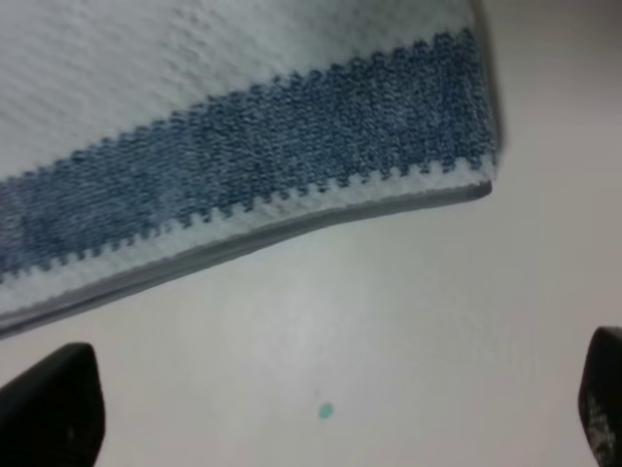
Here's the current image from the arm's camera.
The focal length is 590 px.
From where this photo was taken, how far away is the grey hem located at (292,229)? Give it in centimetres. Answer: 26.1
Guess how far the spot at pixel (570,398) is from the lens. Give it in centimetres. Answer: 25.8
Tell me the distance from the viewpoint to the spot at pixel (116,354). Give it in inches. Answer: 11.6
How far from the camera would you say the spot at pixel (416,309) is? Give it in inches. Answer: 10.0
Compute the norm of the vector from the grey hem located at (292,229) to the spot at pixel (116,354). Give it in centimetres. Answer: 11.2
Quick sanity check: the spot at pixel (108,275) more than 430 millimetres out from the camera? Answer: no
